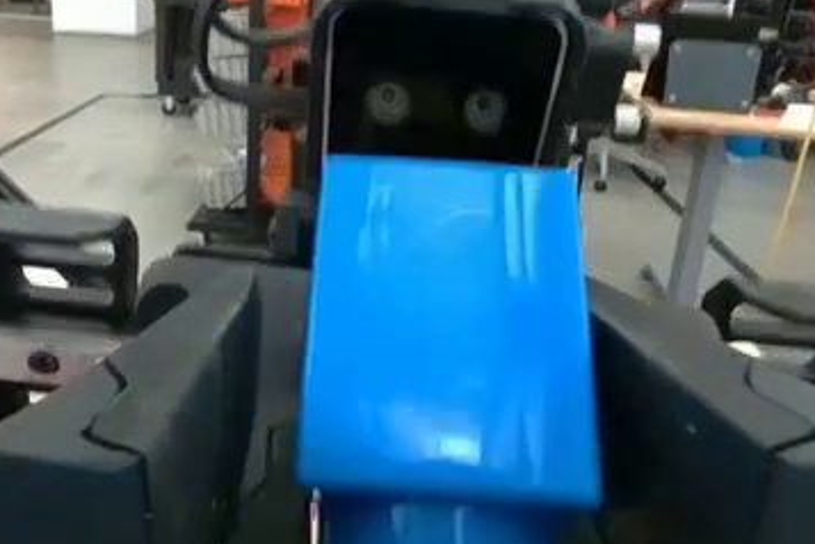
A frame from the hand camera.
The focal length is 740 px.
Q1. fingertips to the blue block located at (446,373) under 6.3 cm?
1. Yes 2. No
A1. 1

